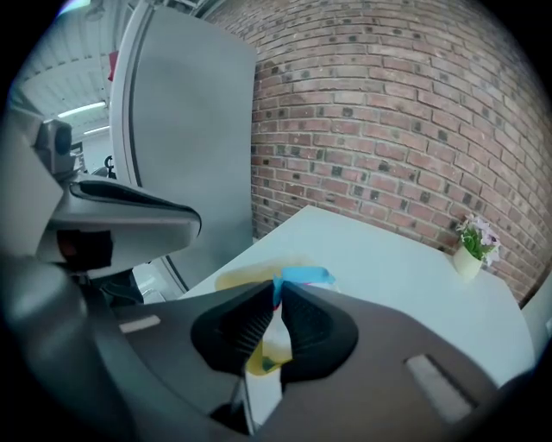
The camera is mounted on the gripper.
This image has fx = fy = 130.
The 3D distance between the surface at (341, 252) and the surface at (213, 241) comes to 21.0 in.
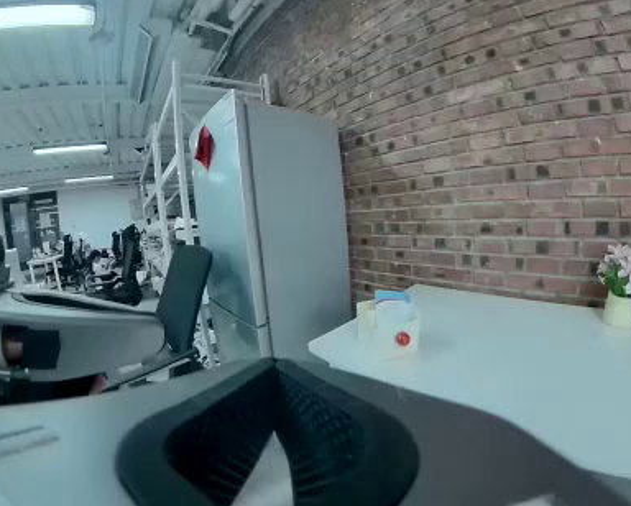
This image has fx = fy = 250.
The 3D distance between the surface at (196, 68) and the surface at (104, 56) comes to 39.2 in.
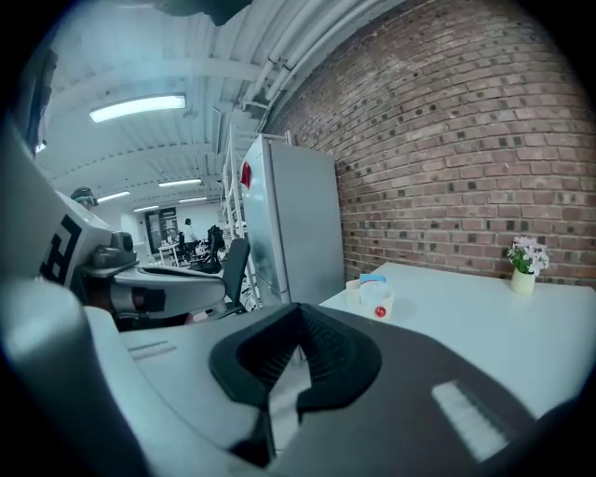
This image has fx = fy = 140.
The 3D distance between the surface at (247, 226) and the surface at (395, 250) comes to 39.8 in.
